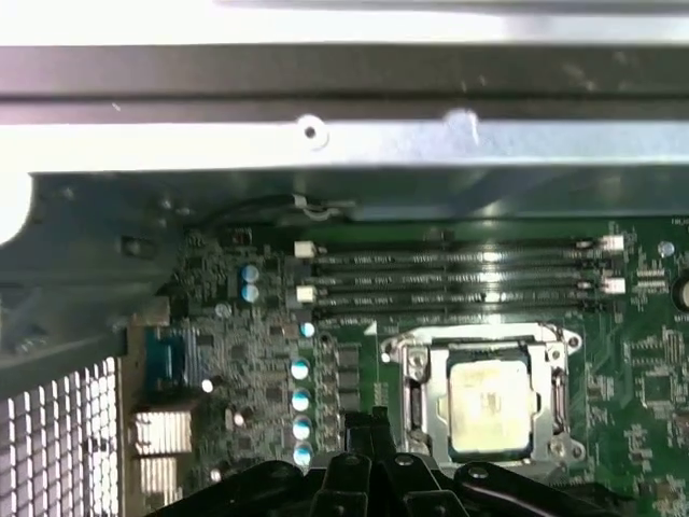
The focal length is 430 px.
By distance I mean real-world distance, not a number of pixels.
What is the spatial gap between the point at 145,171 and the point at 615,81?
0.073m

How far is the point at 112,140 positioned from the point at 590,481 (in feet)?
0.843

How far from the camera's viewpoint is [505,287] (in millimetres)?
214

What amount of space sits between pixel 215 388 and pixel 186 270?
0.058 meters

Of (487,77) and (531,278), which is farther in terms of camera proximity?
(531,278)

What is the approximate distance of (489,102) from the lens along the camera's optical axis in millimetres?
64

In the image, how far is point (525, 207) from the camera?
0.637ft

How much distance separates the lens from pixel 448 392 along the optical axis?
0.207 metres

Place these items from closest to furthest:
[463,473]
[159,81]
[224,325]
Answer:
1. [159,81]
2. [463,473]
3. [224,325]

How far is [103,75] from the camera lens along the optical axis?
0.201 ft

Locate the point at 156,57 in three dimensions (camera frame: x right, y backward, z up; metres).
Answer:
(-0.027, -0.061, 0.030)

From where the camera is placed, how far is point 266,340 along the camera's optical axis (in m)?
0.210

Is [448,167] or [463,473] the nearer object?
[448,167]

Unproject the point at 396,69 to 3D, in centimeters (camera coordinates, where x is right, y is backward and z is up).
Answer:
(0.8, -6.3, 2.9)

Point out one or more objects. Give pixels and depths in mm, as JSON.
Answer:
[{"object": "cpu cover", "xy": [413, 403], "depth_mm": 209}]

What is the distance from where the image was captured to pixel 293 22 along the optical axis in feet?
0.205

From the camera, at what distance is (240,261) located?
210mm

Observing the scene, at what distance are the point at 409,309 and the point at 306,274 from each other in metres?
0.056
